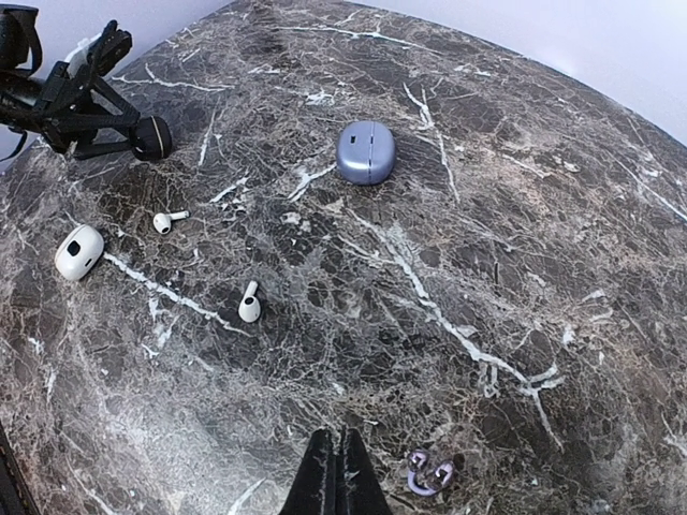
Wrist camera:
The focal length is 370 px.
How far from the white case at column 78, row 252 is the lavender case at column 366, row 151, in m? 0.264 metres
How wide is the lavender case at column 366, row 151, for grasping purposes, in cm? 4.7 centimetres
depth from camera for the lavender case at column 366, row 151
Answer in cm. 27.9 centimetres
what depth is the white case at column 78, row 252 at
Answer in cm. 27.4 centimetres
